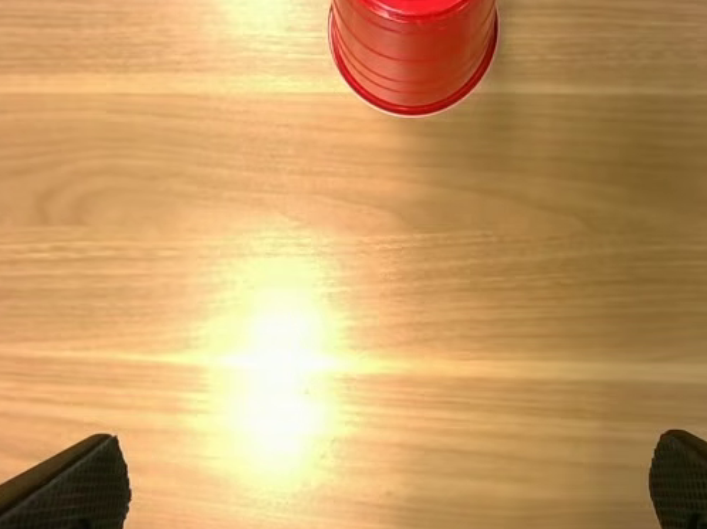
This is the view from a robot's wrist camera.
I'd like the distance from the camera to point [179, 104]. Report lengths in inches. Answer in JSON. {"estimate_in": 12.9}
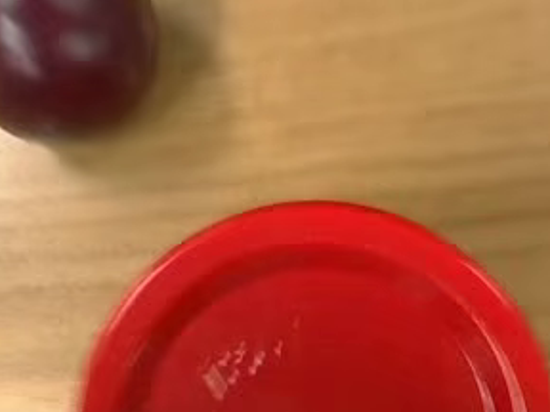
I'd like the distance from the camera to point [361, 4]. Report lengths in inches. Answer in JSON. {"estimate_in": 8.6}
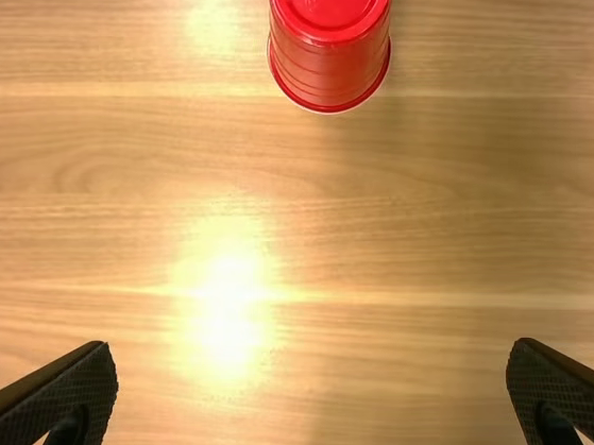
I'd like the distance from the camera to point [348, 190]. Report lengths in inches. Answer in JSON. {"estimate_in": 12.9}
